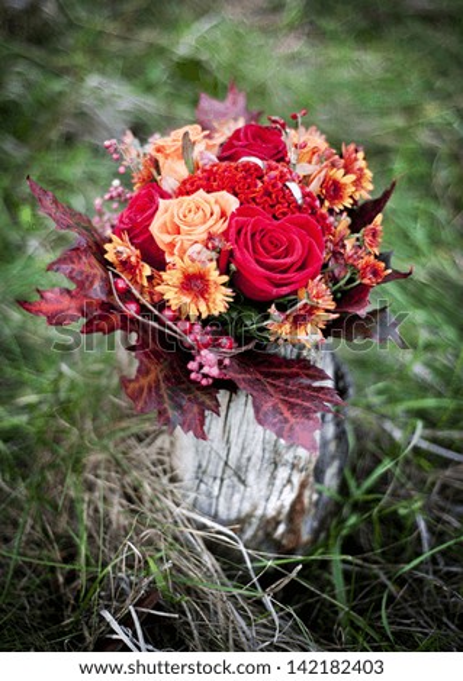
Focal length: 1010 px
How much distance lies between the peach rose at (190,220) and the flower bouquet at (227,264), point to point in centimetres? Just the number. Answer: 3.9
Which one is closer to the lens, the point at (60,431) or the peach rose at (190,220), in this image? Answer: peach rose at (190,220)
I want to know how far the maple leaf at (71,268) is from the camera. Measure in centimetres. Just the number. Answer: 66.5
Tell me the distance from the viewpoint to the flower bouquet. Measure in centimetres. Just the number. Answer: 67.3
